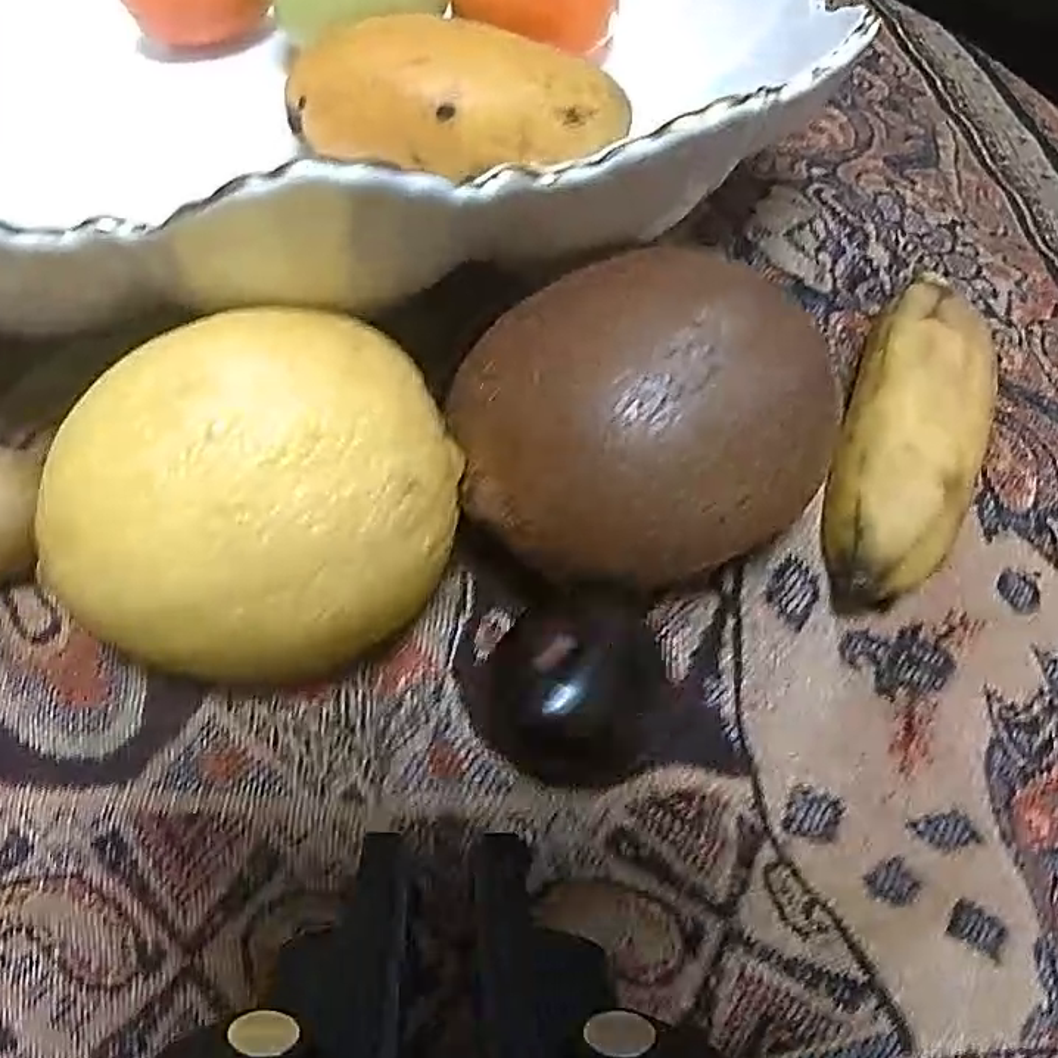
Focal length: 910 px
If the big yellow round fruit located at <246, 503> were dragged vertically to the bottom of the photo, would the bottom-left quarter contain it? Yes.
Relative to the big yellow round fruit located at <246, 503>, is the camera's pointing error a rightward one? Yes.
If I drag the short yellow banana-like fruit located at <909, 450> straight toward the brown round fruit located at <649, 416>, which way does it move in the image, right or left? Left.
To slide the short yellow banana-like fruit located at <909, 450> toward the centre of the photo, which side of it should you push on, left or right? Right.
